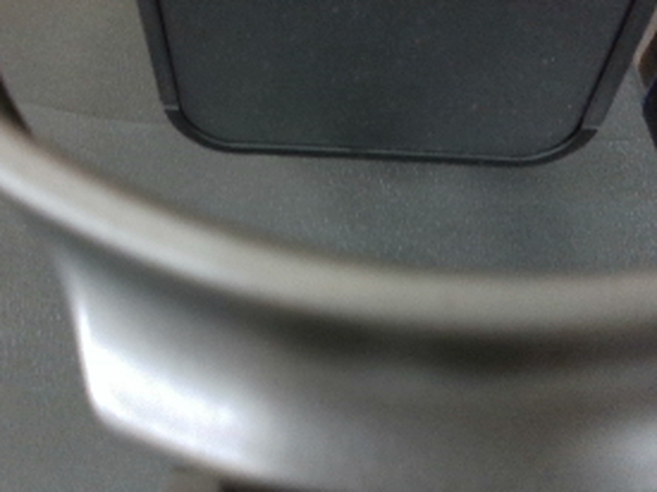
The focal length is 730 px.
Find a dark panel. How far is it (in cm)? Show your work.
Location: (381, 37)
Opposite edges: (149, 46), (634, 46)
Apparent size = 634 - 149 = 485 px
Physical size: about 11.8 cm
Depth = focal length * physical size / apparent size = 730 * 11.8 / 485 = 17.8 cm
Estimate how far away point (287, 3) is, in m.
0.174
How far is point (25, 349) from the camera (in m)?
0.294
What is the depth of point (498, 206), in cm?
32.6
